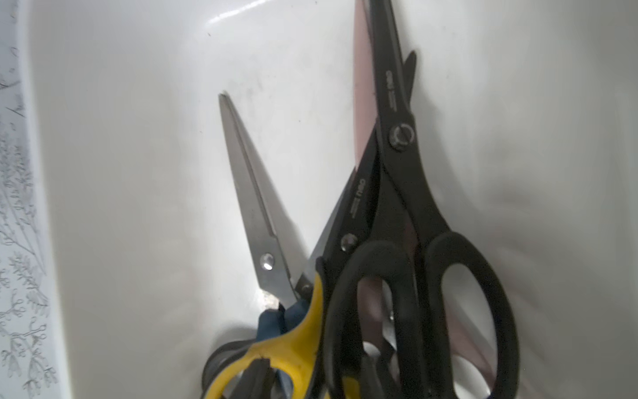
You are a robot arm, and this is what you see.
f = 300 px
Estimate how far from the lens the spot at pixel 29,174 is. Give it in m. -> 0.192
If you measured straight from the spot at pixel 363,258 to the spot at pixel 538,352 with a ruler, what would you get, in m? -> 0.085
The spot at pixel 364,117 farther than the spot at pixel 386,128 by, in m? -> 0.021
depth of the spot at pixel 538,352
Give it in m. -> 0.120
